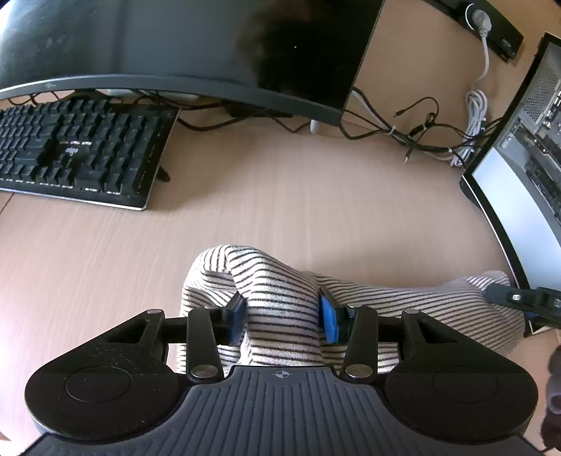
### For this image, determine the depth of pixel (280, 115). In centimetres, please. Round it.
39 cm

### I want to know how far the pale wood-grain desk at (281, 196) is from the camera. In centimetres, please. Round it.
30 cm

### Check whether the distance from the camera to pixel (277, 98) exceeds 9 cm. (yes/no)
Yes

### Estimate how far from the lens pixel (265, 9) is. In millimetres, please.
173 mm

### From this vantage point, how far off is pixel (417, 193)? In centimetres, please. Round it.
38 cm

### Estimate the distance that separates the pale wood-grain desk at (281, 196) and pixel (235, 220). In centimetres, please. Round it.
6 cm

